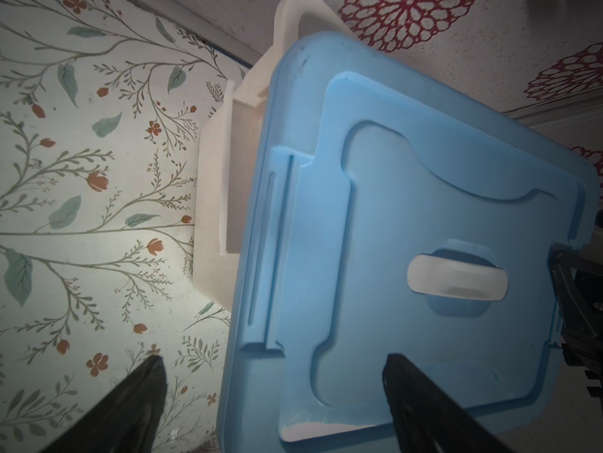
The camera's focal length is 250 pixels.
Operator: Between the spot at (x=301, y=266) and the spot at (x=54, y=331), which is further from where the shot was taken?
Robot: spot at (x=54, y=331)
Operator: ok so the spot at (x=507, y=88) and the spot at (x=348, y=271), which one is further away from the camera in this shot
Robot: spot at (x=507, y=88)
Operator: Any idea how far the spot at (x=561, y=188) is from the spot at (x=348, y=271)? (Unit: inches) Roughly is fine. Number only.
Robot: 9
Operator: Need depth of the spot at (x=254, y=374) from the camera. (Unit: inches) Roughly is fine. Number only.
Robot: 5
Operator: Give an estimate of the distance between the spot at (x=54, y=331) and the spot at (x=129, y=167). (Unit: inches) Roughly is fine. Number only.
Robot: 6
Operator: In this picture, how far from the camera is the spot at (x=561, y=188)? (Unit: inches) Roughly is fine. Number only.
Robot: 9
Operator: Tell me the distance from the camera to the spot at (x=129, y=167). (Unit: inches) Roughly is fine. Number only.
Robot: 9
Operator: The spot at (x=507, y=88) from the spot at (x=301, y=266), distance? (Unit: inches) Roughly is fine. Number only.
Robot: 25
